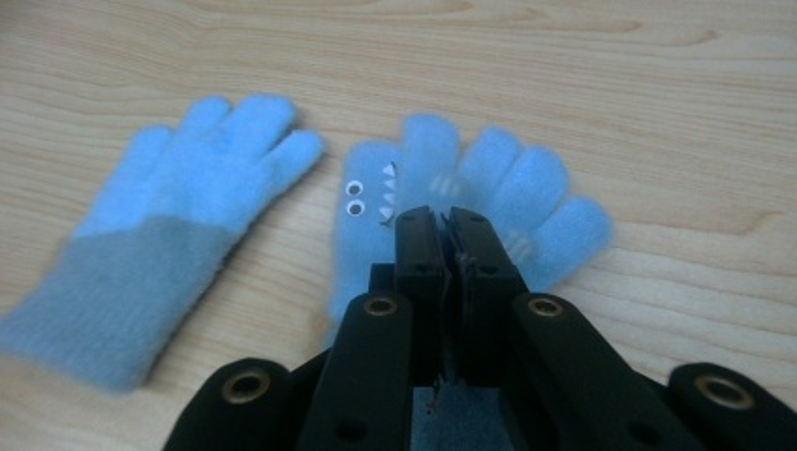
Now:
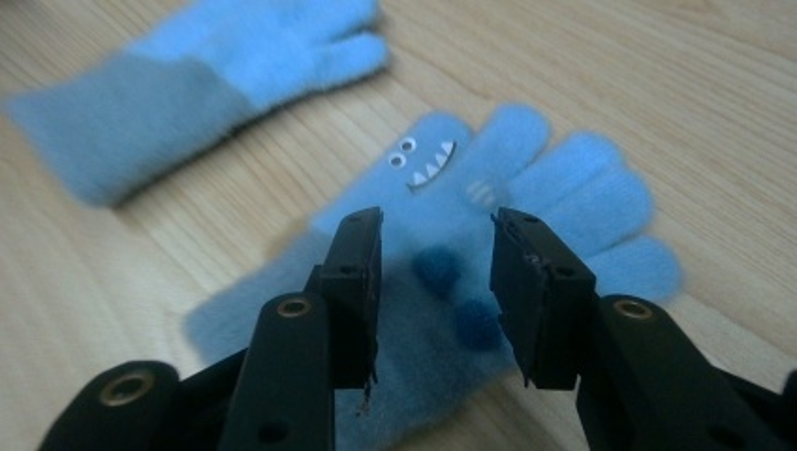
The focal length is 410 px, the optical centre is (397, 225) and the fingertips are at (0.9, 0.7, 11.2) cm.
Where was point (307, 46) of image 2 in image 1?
[252, 161]
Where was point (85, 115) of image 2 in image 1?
[79, 311]
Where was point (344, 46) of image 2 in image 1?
[283, 148]
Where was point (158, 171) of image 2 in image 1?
[174, 329]
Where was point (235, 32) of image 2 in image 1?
[180, 176]
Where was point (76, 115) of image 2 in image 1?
[69, 316]
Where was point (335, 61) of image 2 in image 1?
[282, 163]
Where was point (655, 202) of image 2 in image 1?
[571, 166]
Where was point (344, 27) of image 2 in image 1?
[275, 132]
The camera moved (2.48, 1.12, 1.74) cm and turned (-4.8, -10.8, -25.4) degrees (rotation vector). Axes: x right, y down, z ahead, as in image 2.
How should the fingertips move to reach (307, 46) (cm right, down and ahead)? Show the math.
In image 1: (252, 161)
Lens distortion: small
Corrected for the turn = (252, 161) rotated by (4.8, 10.8, 25.4) degrees = (377, 91)
Parallax in x = 377 − 307 = 70 px
Pixels from centre = 377 − 397 = -20 px
Depth = (focal length × move right − pixels from centre × move ahead) / parallax = (410 × 2.48 − (-20) × 1.74) / 70 = (1016.8 − (-34.8)) / 70 = 1051.6 / 70 = 15.0 cm
Right of the camera = (x − centre x) × depth / focal length = (307 − 397) × 15.0 / 410 = -3.3 cm
Down from the camera = (y − centre y) × depth / focal length = (46 − 225) × 15.0 / 410 = -6.5 cm
From the fingertips = (right, down, depth) − fingertips = (-3.3, -6.5, 15.0) − (0.9, 0.7, 11.2) = (-4.2, -7.2, 3.8) cm
Between the fingers? no
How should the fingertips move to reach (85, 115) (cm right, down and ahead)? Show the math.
In image 1: (79, 311)
Lens distortion: small
Corrected for the turn = (79, 311) rotated by (4.8, 10.8, 25.4) degrees = (188, 157)
Parallax in x = 188 − 85 = 103 px
Pixels from centre = 188 − 397 = -209 px
Depth = (focal length × move right − pixels from centre × move ahead) / parallax = (410 × 2.48 − (-209) × 1.74) / 103 = (1016.8 − (-363.66)) / 103 = 1380.46 / 103 = 13.4 cm
Right of the camera = (x − centre x) × depth / focal length = (85 − 397) × 13.4 / 410 = -10.2 cm
Down from the camera = (y − centre y) × depth / focal length = (115 − 225) × 13.4 / 410 = -3.6 cm
From the fingertips = (right, down, depth) − fingertips = (-10.2, -3.6, 13.4) − (0.9, 0.7, 11.2) = (-11.1, -4.3, 2.2) cm
Between the fingers? no
